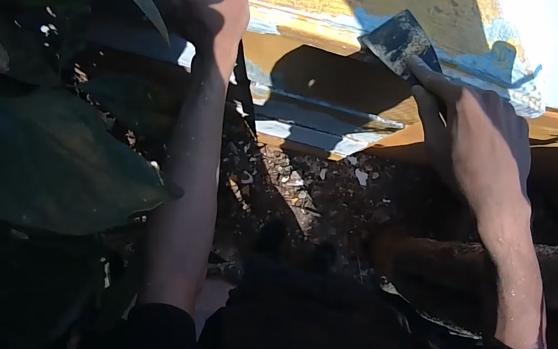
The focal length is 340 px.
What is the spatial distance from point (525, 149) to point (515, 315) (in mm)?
162

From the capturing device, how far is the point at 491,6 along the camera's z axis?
303 mm

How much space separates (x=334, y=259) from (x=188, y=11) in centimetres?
129.0

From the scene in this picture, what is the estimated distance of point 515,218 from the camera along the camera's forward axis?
216 millimetres

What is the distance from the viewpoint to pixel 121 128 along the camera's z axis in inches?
12.00

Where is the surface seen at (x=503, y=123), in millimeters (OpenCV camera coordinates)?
(176, -37, 224)

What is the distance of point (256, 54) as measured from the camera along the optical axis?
580 mm

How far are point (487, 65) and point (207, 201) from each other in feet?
1.174

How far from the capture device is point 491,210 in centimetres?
21.9

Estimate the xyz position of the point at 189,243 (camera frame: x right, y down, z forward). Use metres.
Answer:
(-0.091, 0.070, 0.330)

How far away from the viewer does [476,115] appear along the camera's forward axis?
22.5 centimetres

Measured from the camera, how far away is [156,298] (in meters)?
0.301

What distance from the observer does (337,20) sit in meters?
0.335

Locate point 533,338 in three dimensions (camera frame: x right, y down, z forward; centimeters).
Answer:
(24.8, 18.3, 24.9)

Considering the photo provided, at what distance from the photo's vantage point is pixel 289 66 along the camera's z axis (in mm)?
585
